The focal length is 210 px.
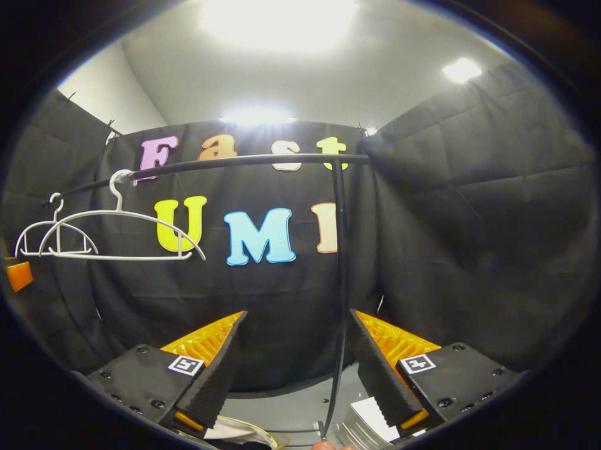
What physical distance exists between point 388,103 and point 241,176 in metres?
2.450

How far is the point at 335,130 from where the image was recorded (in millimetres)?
1210

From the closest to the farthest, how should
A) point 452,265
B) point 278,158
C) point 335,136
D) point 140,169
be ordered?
point 278,158, point 452,265, point 140,169, point 335,136

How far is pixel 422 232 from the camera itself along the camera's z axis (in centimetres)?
82.4

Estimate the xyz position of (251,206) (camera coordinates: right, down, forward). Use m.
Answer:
(-0.242, -0.105, 0.972)

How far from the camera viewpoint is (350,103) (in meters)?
2.128

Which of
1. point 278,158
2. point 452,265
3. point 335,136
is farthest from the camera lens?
point 335,136

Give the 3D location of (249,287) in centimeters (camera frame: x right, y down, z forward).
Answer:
(-24.6, 34.2, 89.5)

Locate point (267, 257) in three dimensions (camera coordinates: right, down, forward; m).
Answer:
(-0.158, 0.175, 0.937)

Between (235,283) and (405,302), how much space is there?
85.0 cm

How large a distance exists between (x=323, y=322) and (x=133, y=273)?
1.051 m

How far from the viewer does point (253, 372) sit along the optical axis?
0.811 metres

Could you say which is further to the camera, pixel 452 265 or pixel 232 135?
pixel 232 135

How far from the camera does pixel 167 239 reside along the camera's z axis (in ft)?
2.739

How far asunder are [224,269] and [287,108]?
2412mm

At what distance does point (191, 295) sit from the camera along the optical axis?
807 mm

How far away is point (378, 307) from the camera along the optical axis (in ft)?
3.374

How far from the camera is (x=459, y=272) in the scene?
0.603 m

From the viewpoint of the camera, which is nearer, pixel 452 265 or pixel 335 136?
pixel 452 265

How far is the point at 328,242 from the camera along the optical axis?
3.338 feet

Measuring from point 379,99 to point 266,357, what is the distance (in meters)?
3.200

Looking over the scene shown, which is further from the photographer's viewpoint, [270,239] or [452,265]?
[270,239]

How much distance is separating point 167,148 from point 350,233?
4.091ft
